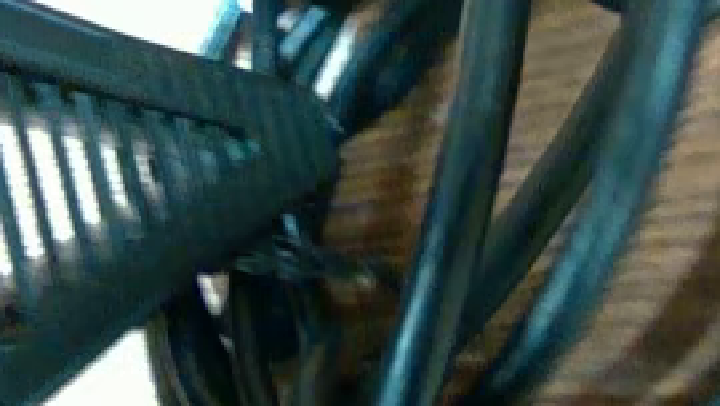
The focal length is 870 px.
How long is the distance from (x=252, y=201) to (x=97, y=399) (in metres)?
0.089

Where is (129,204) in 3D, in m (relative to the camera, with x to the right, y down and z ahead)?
(-0.032, 0.000, 0.119)

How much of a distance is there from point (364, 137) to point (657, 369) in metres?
0.064

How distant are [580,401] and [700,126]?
42 millimetres

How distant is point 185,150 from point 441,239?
0.169 feet

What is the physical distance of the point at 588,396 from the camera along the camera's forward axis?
12.2 cm

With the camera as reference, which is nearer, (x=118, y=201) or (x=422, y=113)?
(x=118, y=201)

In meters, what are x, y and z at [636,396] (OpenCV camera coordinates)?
(0.038, 0.027, 0.118)

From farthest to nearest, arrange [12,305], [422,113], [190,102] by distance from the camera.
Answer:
1. [422,113]
2. [190,102]
3. [12,305]

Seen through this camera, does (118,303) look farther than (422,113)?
No

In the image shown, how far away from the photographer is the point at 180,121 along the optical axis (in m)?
0.127

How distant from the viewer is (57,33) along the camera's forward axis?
11.3cm

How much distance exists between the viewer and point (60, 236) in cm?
11.1

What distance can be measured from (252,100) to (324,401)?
0.178 ft

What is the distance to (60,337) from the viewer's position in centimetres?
10.7

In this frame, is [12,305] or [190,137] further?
[190,137]

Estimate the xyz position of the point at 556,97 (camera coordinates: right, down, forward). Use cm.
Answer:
(2.9, -1.6, 13.1)

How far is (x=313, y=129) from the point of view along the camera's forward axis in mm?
143

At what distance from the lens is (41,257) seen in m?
0.108

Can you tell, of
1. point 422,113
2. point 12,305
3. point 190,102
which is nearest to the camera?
point 12,305

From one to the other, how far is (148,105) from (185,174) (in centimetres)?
1.1

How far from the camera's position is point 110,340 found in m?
0.113

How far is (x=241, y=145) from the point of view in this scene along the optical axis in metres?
0.134
